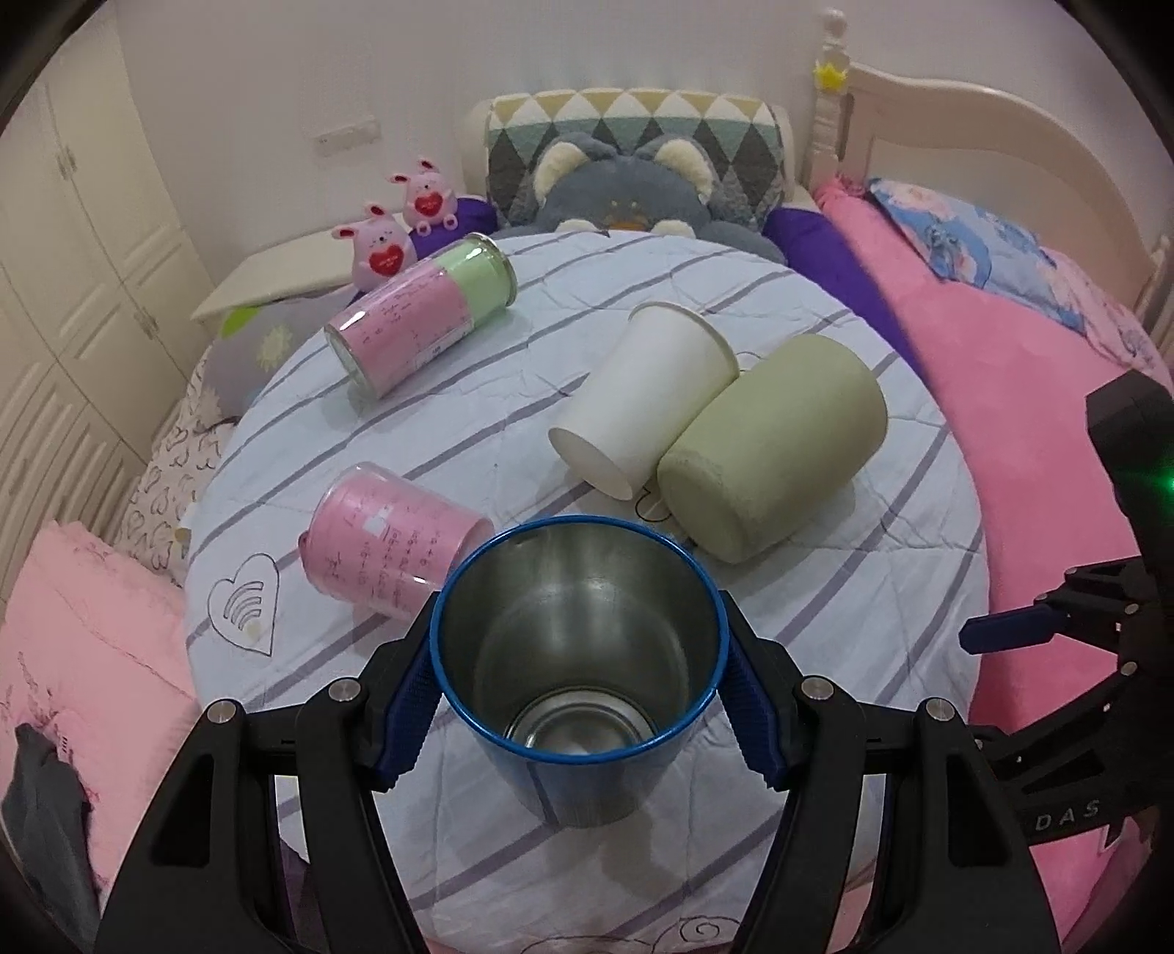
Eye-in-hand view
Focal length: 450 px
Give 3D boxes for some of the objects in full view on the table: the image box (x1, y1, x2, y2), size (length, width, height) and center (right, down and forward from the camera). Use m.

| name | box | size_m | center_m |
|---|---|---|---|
| green cup | [657, 334, 888, 564] | [0.105, 0.063, 0.070] | [0.089, -0.008, 0.198] |

